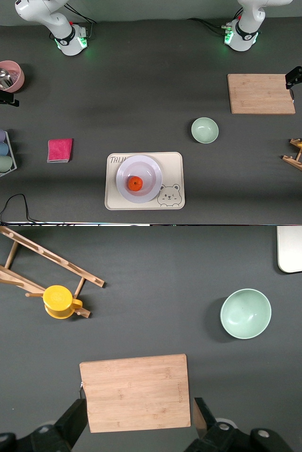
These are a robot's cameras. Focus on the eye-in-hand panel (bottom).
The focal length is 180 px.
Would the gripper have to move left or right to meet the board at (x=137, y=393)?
left
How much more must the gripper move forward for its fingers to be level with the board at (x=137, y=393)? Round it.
40 centimetres
